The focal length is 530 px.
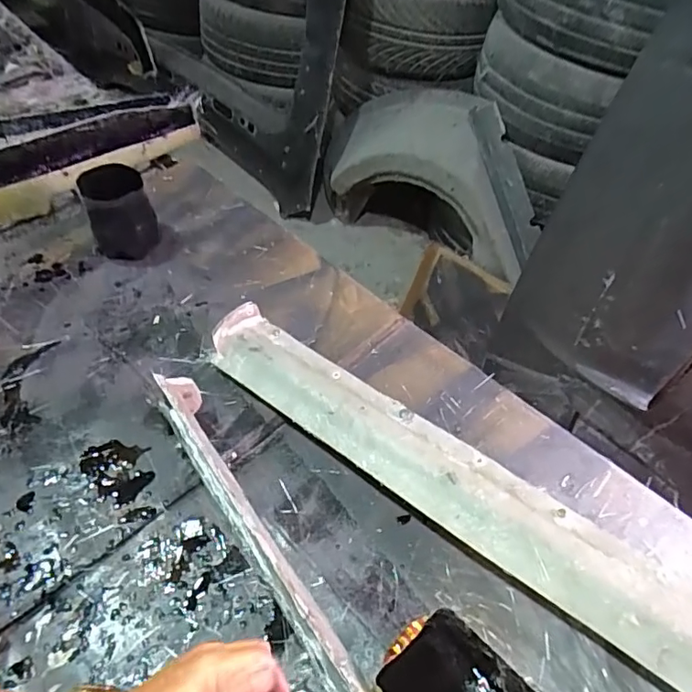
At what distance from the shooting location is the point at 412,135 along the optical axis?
5.387ft

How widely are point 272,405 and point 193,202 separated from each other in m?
0.48

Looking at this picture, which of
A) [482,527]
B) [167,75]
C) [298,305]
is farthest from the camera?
[167,75]

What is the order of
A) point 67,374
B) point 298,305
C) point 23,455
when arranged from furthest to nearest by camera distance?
point 298,305, point 67,374, point 23,455

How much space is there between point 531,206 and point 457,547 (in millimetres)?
1205

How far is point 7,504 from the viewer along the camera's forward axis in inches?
23.66

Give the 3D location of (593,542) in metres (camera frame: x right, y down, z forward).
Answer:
(0.268, 0.212, 0.571)

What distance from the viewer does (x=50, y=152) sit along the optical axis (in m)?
0.91

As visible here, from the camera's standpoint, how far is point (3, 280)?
82.1 cm

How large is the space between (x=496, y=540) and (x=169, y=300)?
0.58 meters

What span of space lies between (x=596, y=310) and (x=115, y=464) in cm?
93.0

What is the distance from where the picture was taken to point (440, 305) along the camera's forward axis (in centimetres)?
159.0

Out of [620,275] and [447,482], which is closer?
[447,482]

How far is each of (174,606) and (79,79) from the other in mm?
1187

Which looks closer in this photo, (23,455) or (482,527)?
(482,527)

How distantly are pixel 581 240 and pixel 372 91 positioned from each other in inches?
45.26

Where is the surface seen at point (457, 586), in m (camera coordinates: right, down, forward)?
(0.122, 0.264, 0.580)

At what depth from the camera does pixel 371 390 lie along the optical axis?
2.339 feet

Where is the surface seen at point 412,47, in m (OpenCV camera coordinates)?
(0.210, -0.944, 1.667)

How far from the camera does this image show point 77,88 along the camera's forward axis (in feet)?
3.89

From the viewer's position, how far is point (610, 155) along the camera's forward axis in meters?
1.01

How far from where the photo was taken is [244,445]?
0.68 meters

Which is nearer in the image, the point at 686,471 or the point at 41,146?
the point at 41,146
